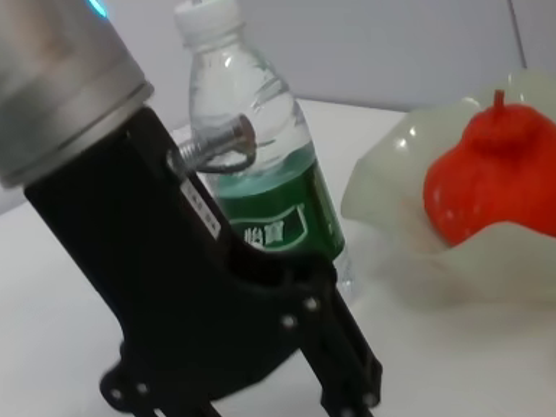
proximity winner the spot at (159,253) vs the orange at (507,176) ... The spot at (159,253).
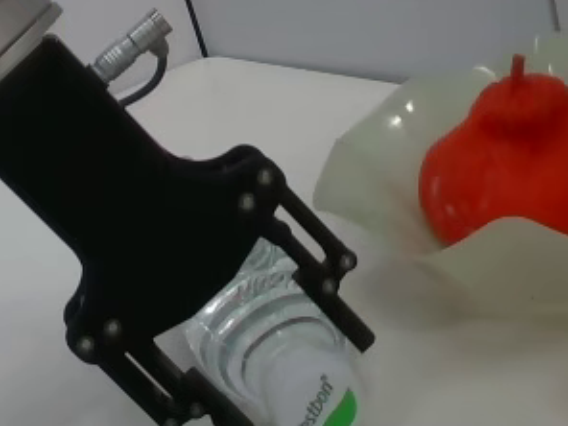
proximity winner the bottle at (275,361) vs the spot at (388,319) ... The bottle at (275,361).
